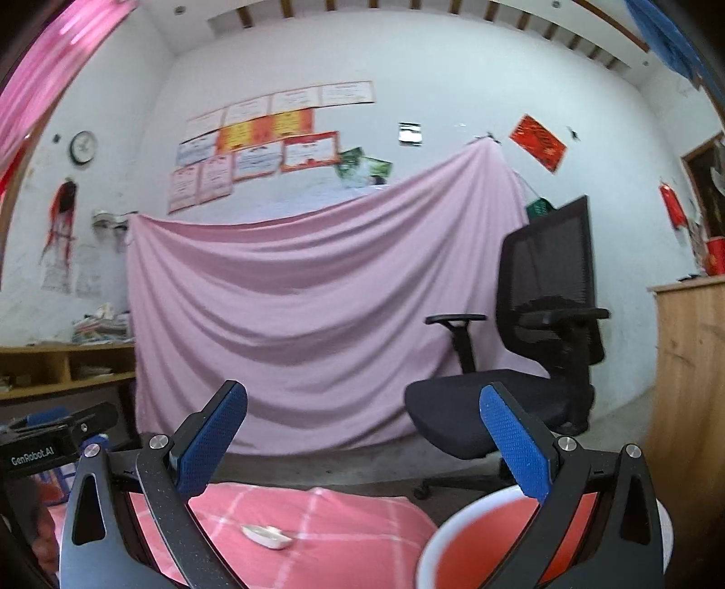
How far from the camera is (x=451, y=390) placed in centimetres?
71.0

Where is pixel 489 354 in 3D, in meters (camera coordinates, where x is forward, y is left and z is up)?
(0.998, -0.506, -0.200)

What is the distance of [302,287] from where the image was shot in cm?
107.8

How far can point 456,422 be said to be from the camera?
505 millimetres

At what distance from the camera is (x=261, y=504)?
284 millimetres

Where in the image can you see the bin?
[458,535]

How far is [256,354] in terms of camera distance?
1.019 metres

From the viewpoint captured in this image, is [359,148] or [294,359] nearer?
[294,359]

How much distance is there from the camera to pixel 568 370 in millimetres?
407

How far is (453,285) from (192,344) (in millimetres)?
1093

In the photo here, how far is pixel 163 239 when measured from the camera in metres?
1.061

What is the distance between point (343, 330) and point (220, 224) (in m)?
0.706

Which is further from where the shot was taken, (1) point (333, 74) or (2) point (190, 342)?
(1) point (333, 74)

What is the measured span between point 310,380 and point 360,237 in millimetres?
584

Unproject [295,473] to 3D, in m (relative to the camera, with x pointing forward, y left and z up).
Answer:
(1.052, 0.289, -0.761)

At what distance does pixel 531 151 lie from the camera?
114.5 centimetres

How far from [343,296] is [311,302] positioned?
0.406 ft

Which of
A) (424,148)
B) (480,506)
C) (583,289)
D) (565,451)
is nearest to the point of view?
(565,451)
